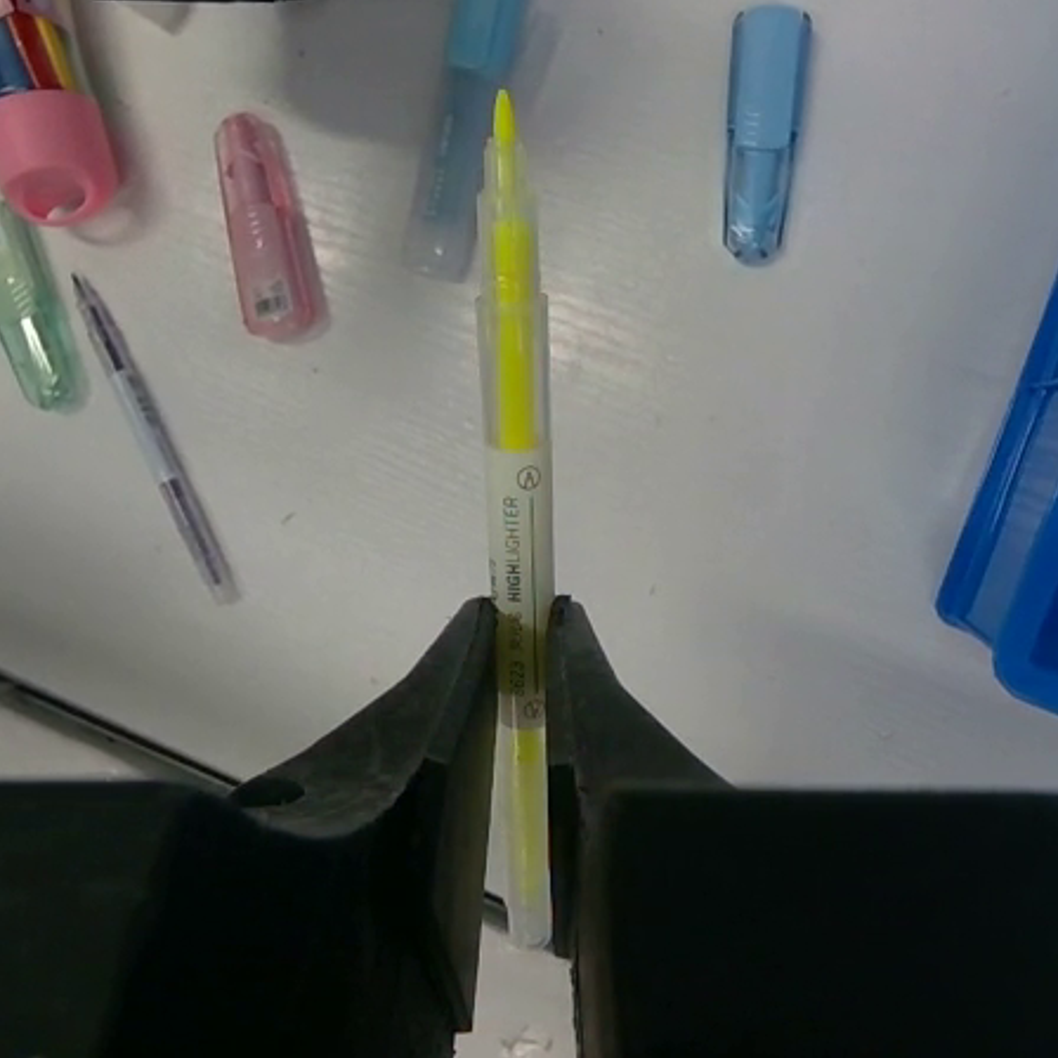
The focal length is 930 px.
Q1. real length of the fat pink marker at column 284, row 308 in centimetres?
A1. approx. 8.7cm

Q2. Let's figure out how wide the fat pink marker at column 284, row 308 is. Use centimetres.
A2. approx. 2.7cm

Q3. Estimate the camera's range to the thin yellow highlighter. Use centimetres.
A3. approx. 12.6cm

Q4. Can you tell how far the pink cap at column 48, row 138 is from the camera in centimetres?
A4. approx. 33.2cm

